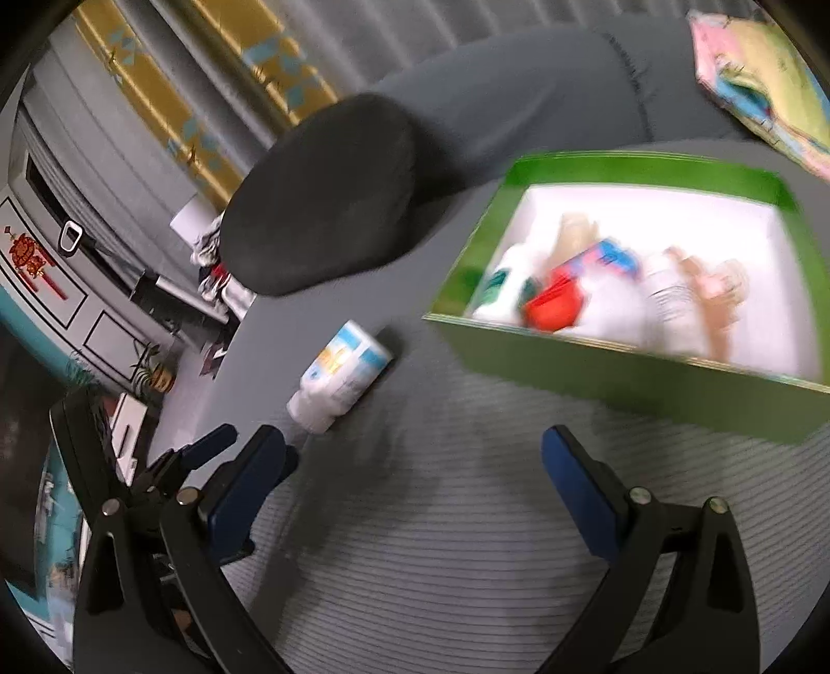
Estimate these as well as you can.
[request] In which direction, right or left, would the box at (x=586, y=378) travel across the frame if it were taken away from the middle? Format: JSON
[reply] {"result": "right"}
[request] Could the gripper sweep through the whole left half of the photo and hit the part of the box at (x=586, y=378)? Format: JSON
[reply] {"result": "no"}
